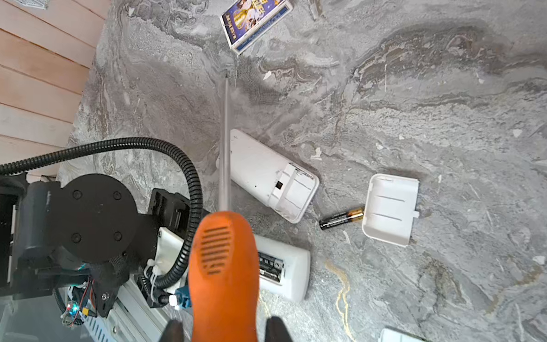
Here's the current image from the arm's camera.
Distance of the spot at pixel 102,83 relative to the spot at pixel 261,153?
(A) 97.5 cm
(B) 45.0 cm
-> B
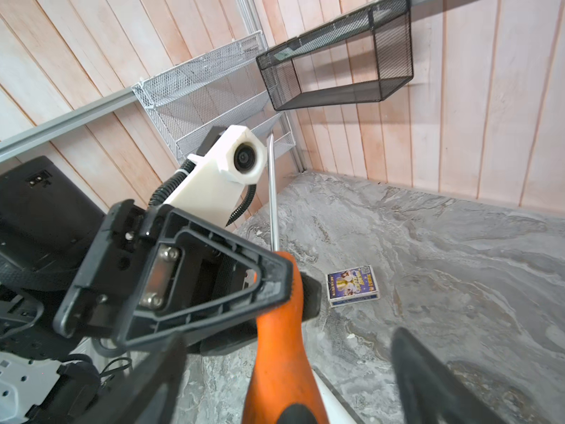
Distance of the spot at pixel 162,177 relative to the spot at pixel 350,125?
(A) 29.6 cm
(B) 55.3 cm
(C) 103.3 cm
(D) 15.8 cm
-> B
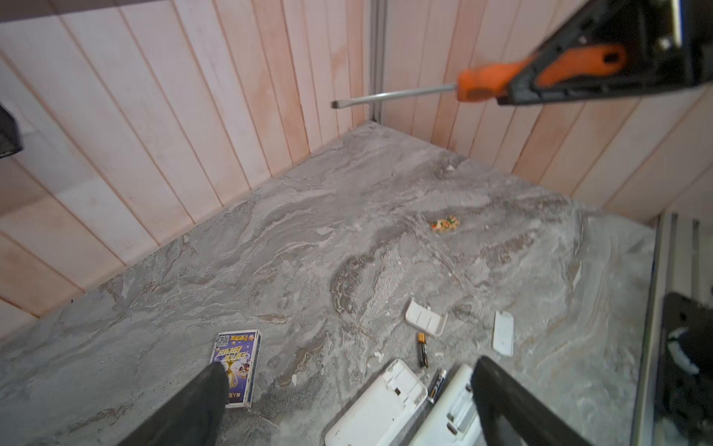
Distance of the spot at pixel 412,254 relative to the spot at pixel 571,320?
(A) 67.3 cm
(B) 24.8 cm
(C) 40.9 cm
-> B
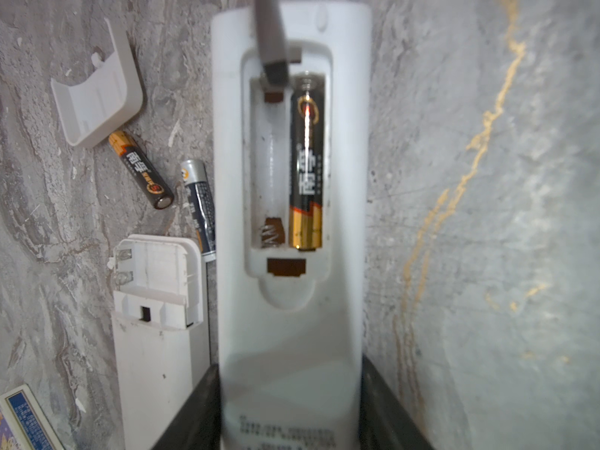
Distance of the spot at pixel 357,279 relative to the spot at pixel 537,205?
(A) 5.4 cm
(B) 7.8 cm
-> A
